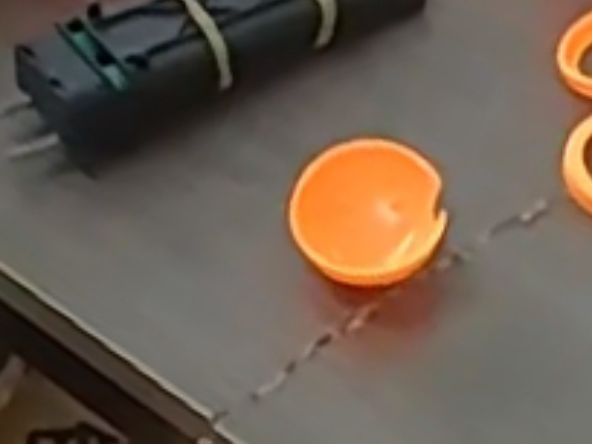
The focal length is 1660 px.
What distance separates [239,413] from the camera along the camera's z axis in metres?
0.369

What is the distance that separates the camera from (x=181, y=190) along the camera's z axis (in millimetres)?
422

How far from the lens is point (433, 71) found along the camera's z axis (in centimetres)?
44.2

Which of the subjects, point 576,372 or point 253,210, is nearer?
point 576,372

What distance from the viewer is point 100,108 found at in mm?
409

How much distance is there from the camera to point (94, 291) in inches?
16.47

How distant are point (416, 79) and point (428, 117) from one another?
1.5 centimetres

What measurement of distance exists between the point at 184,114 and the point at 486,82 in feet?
0.262

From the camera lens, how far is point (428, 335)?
0.383m

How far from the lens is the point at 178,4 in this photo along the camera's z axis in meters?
0.433

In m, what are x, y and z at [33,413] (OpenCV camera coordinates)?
(-0.101, 0.074, 0.640)

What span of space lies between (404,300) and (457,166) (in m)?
0.043

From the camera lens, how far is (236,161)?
0.424 meters

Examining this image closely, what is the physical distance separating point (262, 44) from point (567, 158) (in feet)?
0.274

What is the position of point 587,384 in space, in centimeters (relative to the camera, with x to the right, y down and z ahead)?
(6.5, 3.6, 37.4)

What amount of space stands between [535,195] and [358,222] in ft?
0.165

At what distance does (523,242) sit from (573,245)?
0.46 inches

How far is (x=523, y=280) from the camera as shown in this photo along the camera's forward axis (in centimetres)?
39.3

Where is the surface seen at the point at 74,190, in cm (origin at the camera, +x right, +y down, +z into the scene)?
(-5.7, -0.8, 42.2)
